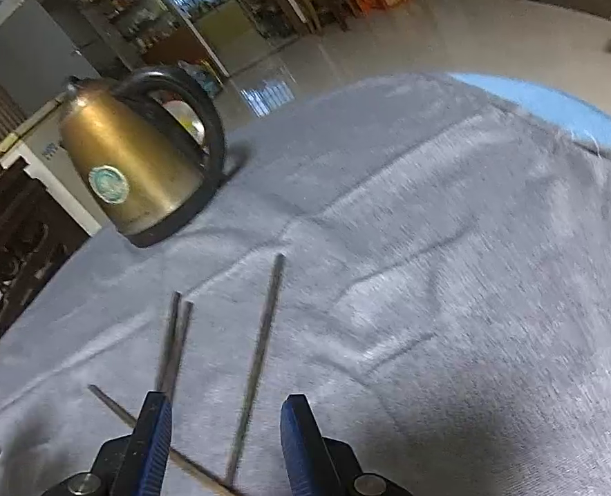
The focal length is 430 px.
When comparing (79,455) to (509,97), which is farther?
(509,97)

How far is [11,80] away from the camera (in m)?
2.306

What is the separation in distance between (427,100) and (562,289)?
0.973 feet

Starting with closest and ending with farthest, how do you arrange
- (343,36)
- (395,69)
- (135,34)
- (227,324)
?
(227,324) < (395,69) < (343,36) < (135,34)

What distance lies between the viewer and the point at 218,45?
4.493 m

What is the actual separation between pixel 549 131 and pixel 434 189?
120 mm

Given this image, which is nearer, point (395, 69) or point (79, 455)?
point (79, 455)

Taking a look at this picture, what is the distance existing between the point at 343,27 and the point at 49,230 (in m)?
3.452

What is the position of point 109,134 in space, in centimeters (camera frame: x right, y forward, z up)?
(-22.1, 44.4, 13.8)

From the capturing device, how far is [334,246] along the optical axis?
335mm

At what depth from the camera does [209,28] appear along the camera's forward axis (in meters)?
4.358

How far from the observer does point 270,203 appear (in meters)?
0.439

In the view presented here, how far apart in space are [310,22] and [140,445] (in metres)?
4.617

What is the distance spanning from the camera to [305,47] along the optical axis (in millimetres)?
3662

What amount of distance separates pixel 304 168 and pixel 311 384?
0.271m

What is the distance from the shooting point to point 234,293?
35.3 centimetres

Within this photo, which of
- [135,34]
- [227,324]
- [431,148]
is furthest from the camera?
[135,34]

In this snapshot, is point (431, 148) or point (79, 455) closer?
point (79, 455)

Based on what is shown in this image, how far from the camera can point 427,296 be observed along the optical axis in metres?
0.257

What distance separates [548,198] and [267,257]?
0.237m

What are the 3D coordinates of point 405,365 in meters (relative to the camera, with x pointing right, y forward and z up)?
(0.058, 0.228, -0.064)

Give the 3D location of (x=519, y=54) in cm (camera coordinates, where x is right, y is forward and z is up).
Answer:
(108.6, 174.4, 95.1)

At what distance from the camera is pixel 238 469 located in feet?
0.732
